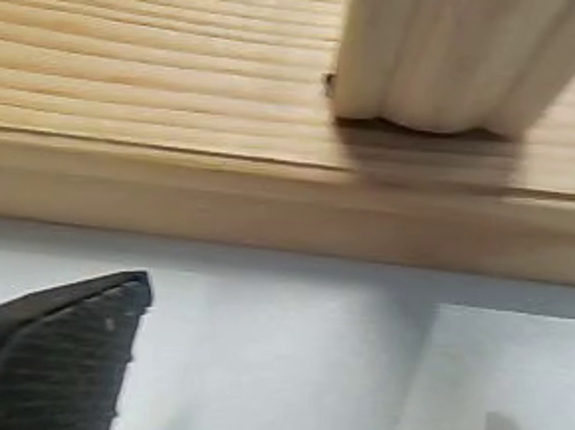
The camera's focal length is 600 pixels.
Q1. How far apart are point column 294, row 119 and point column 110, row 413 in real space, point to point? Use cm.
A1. approx. 6.1 cm

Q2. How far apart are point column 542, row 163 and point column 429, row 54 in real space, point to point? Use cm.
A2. approx. 3.2 cm

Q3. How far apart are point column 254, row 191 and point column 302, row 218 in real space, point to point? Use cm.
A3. approx. 1.1 cm

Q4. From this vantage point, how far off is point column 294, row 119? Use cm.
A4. approx. 11.6 cm

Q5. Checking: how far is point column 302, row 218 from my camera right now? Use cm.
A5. approx. 11.9 cm

